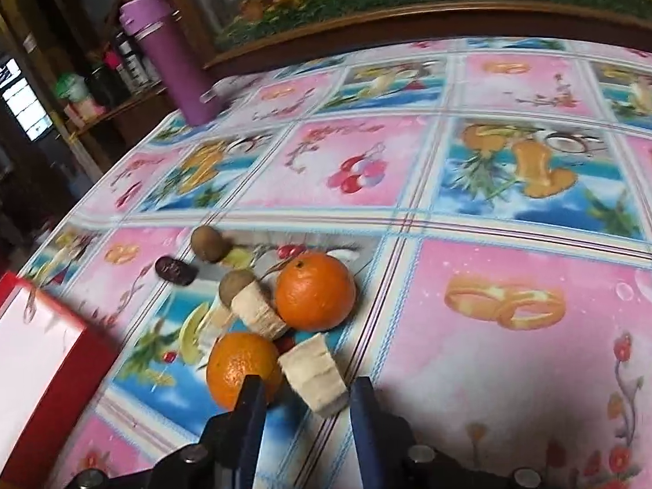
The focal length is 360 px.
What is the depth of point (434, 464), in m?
0.07
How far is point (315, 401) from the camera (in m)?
0.12
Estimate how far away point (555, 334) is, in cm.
11.6
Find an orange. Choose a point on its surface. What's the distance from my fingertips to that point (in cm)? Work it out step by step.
Where the fingertips would meet: at (310, 392), depth ≈ 12.9 cm
Orange: at (316, 290), depth ≈ 13.6 cm
Ahead = object depth - fingertip depth = 13.6 - 12.9 = 0.7 cm
Right of the fingertips ≈ 0.2 cm
Down from the fingertips ≈ -3.8 cm
Distance = sqrt(ahead^2 + right^2 + down^2) = sqrt(0.7^2 + 0.2^2 + (-3.8)^2) = 3.9 cm
